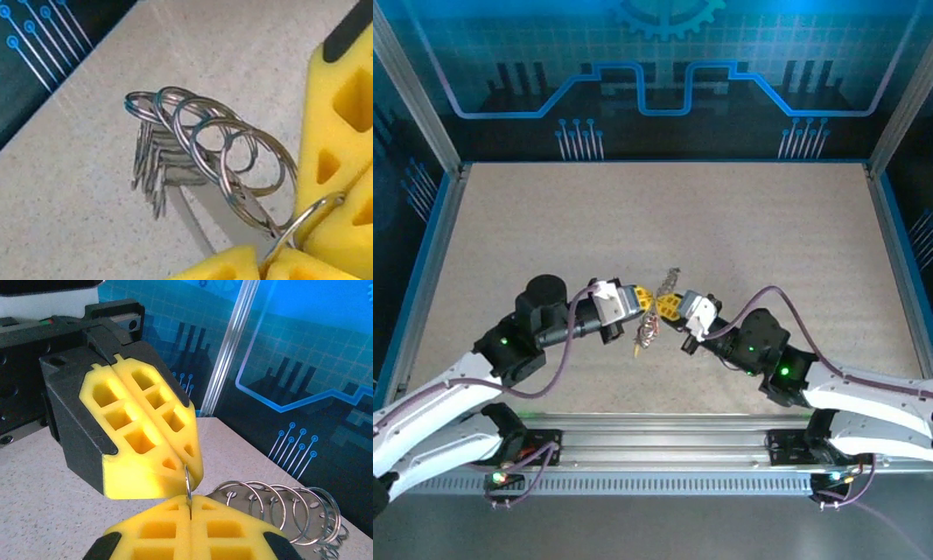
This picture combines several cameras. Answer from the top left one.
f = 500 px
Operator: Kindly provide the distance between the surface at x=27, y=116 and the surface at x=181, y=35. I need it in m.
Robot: 0.246 m
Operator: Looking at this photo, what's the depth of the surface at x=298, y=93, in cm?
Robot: 53.0 cm
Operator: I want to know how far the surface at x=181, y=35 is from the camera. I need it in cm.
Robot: 73.1 cm
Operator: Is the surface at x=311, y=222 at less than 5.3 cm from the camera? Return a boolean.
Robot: false
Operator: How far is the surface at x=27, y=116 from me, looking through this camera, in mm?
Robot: 747 mm
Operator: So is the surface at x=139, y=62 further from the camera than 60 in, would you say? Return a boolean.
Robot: false
